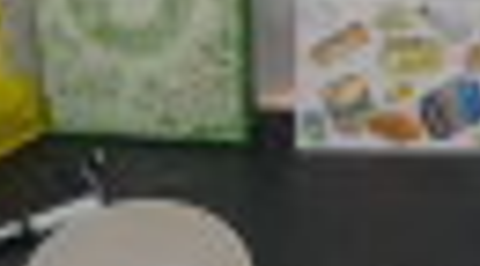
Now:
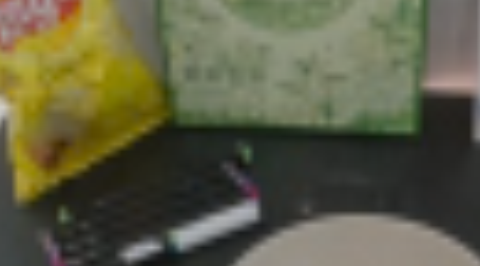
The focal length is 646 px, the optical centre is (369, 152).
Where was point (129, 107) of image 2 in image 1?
[11, 117]
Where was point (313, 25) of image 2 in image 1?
[153, 50]
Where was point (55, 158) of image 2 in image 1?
out of view
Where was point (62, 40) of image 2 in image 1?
out of view
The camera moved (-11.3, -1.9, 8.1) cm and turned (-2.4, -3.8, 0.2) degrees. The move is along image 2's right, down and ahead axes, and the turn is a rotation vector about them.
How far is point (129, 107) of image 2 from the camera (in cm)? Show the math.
Same point in image 1: (11, 117)
Lens distortion: too large to triangulate
Depth by eye ≈ 49.0 cm
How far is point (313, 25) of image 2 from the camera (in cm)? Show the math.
Same point in image 1: (153, 50)
Lens distortion: too large to triangulate
Depth by eye ≈ 47.4 cm
